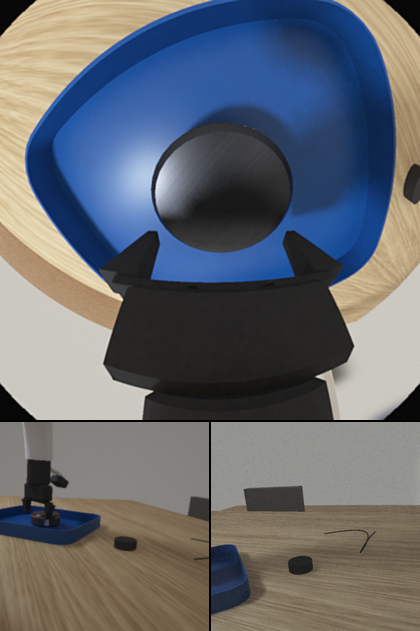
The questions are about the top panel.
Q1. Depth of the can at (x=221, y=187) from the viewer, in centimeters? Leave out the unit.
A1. 8.8

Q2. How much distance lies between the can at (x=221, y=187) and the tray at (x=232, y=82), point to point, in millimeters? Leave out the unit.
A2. 71

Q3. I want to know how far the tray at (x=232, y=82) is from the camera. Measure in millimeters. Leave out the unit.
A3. 87

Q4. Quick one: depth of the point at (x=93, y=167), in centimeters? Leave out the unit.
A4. 11.5

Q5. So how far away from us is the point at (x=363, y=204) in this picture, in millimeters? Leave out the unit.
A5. 132

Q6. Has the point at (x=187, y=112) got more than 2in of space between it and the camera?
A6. yep

